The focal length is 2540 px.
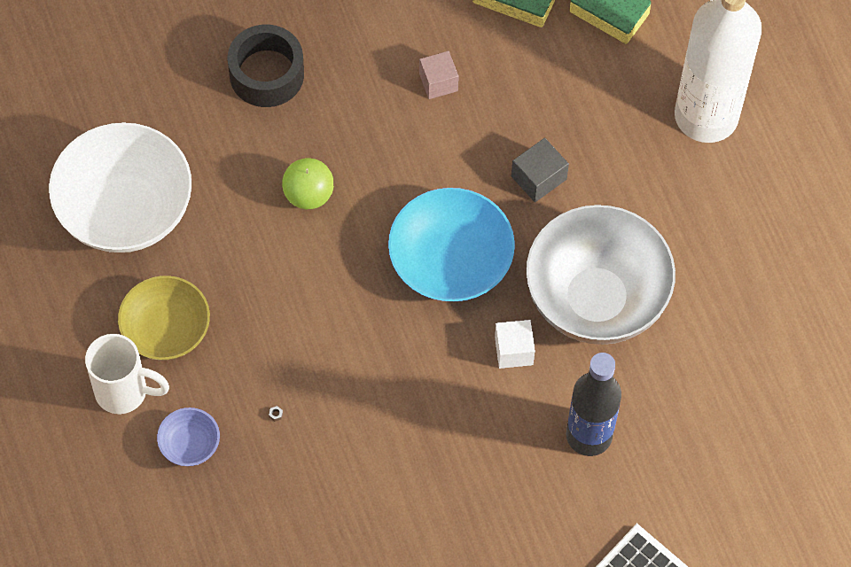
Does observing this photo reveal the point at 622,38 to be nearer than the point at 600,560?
No

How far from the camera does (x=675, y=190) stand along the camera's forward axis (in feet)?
11.171

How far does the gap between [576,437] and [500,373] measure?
149 mm

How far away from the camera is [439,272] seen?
3345 mm

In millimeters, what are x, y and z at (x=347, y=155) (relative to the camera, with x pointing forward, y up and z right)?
(3421, 173, -106)

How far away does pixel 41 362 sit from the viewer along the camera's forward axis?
3289 mm

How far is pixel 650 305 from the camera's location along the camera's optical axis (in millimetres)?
3307

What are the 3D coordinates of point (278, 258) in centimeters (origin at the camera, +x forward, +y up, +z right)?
(335.6, 3.3, -19.4)

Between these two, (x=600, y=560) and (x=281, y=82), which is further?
(x=281, y=82)

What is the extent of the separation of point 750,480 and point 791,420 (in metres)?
0.101

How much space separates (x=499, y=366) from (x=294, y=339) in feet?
0.883

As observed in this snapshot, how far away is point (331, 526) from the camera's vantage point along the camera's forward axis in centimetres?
320.0

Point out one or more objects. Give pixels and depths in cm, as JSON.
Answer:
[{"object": "block", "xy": [540, 169], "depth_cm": 336.1}, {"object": "bowl", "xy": [121, 187], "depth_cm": 339.3}]

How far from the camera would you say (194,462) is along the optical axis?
3207 mm

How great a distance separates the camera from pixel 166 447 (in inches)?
127.11

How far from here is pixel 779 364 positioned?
10.827 ft

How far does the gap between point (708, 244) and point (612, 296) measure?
0.497ft
